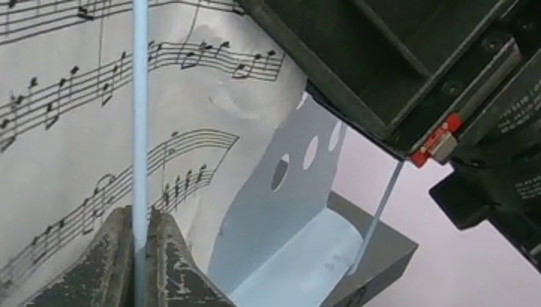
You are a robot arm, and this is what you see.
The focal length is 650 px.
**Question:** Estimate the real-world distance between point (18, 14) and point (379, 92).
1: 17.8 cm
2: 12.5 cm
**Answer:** 2

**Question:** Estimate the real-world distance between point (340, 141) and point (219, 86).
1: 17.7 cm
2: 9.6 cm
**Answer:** 1

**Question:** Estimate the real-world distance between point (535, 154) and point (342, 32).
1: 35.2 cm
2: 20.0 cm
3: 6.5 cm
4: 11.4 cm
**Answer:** 4

